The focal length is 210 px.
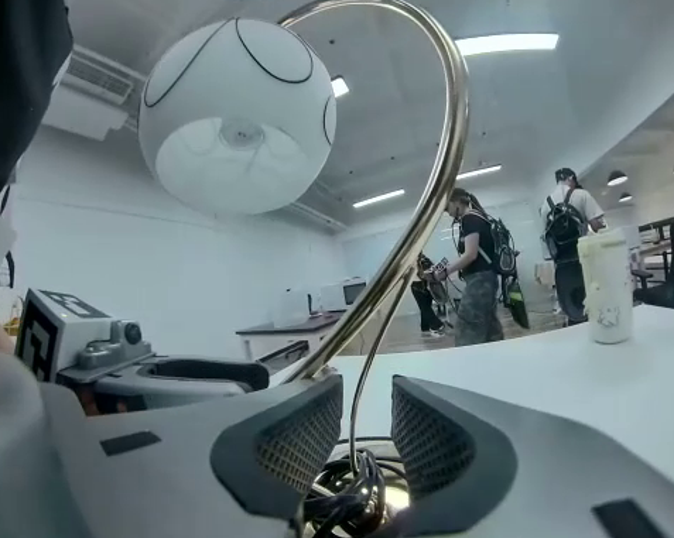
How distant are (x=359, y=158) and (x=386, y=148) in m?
0.619

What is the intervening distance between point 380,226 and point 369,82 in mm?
3383

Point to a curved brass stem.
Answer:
(454,129)

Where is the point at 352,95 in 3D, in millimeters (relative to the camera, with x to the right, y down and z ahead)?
(154, -2507, 2579)

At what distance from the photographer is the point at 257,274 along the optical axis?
3.530 m

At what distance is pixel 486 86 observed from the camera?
7.182 ft

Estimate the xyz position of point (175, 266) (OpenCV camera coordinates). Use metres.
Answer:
(-2.017, -0.036, 2.398)

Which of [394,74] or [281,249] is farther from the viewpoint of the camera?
[281,249]

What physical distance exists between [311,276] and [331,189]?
215.4 cm

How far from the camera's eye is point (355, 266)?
5.619 m

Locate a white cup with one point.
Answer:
(605, 287)

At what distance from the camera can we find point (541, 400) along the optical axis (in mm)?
179

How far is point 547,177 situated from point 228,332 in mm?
6538

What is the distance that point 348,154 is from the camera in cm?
410.3

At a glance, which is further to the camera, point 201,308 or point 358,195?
point 358,195

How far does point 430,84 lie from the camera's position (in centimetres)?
233.4

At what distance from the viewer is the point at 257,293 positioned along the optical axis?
3.449 meters

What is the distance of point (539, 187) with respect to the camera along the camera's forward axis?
3403mm
